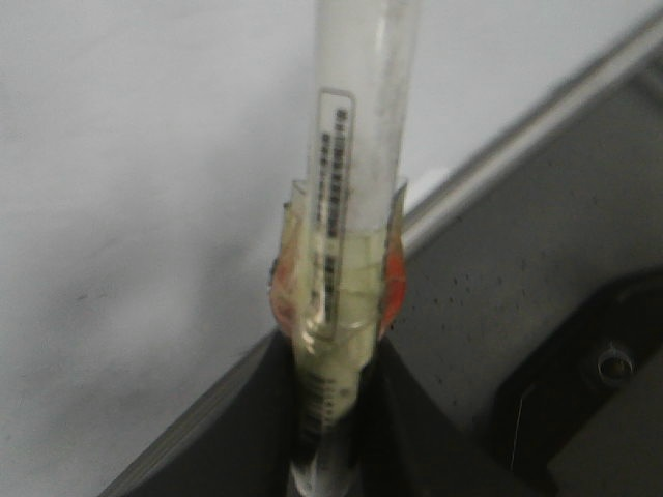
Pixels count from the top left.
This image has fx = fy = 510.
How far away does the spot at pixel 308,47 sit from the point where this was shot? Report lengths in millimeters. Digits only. 157
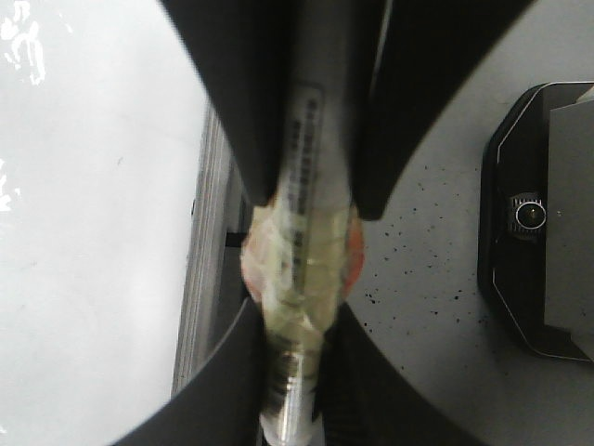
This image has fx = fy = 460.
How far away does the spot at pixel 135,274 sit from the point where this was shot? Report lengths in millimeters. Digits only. 236
